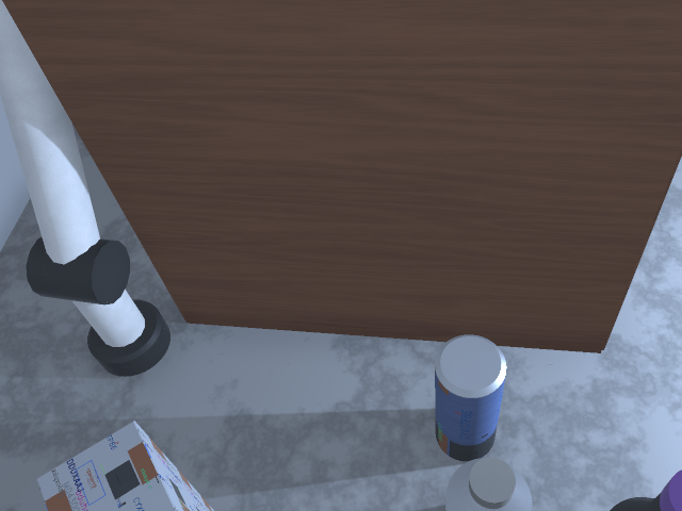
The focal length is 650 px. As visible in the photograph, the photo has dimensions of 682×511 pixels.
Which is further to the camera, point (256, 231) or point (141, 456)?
point (256, 231)

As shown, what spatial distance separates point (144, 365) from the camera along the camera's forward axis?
65.1 cm

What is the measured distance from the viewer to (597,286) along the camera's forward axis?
20.91 inches

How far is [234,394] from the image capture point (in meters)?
0.633

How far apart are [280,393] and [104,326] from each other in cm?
17.5

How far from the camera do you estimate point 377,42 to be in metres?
0.383

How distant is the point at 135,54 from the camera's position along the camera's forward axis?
0.422 metres

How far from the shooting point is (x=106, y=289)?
0.566m

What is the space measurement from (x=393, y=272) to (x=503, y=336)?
0.456 feet

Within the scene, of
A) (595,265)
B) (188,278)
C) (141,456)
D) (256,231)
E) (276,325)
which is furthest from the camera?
(276,325)

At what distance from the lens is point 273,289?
0.614 metres

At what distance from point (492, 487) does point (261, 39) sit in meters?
0.319

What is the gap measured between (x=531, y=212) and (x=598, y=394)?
219 mm

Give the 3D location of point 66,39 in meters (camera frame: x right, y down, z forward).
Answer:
(-0.174, -0.137, 0.422)

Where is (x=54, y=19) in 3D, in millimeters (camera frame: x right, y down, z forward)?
(-177, -146, 411)

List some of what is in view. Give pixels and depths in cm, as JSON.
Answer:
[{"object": "can", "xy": [468, 396], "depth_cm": 46.2}, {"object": "bottle", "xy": [487, 488], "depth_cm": 41.6}]

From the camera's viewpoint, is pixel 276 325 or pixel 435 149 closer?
pixel 435 149

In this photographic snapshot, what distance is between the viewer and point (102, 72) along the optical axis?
43.9 centimetres
